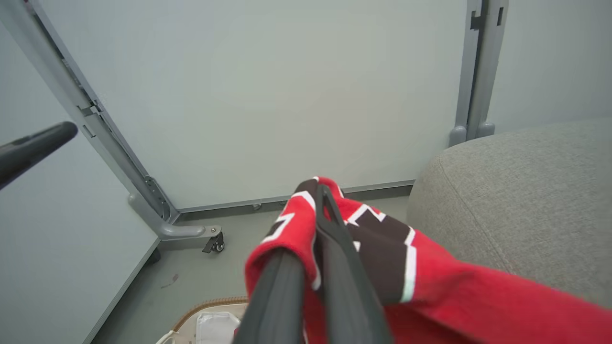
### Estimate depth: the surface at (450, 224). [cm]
29.2 cm

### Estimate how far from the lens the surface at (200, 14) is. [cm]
50.2 cm

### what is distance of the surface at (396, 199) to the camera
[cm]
76.4 cm

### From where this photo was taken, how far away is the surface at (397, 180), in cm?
71.8 cm

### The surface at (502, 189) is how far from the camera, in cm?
26.6 cm

